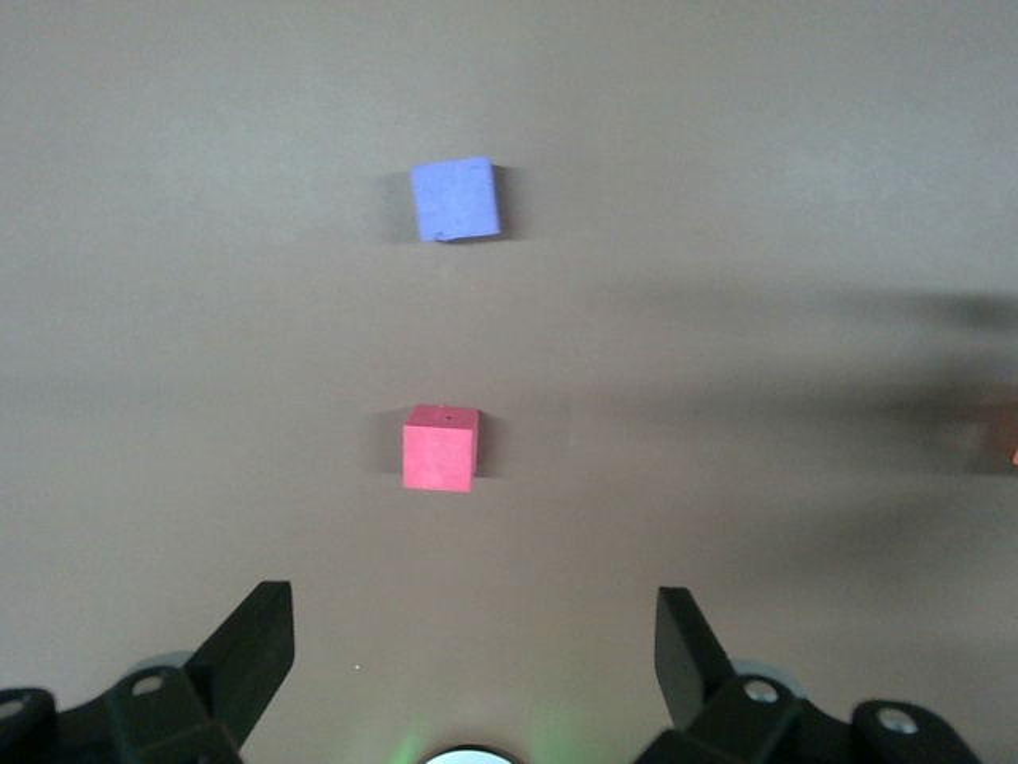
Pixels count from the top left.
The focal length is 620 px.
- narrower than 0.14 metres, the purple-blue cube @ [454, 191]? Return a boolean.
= true
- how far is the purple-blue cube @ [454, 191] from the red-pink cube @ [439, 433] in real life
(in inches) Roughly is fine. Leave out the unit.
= 8
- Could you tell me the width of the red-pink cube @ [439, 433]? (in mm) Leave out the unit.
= 63
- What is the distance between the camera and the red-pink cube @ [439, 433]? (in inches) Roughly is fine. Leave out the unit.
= 21
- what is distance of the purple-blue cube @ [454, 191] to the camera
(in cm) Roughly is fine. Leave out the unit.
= 48
